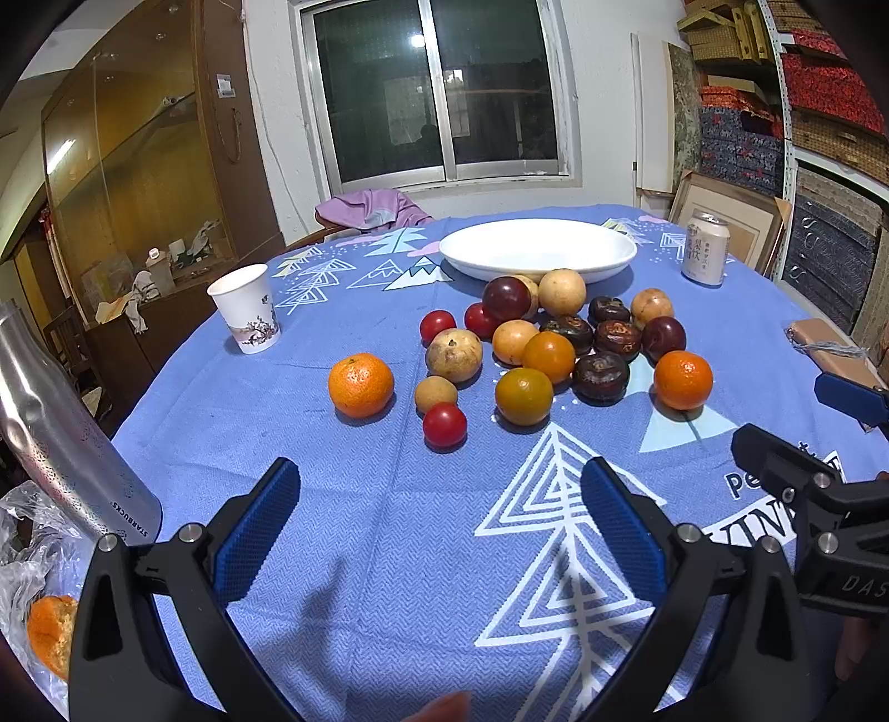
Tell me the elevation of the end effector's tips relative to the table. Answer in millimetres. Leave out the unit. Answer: 60
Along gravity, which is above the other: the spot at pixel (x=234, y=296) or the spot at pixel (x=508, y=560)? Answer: spot at pixel (x=234, y=296)
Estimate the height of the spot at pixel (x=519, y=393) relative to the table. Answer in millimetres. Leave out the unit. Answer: 28
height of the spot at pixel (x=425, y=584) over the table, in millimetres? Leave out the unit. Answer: 0
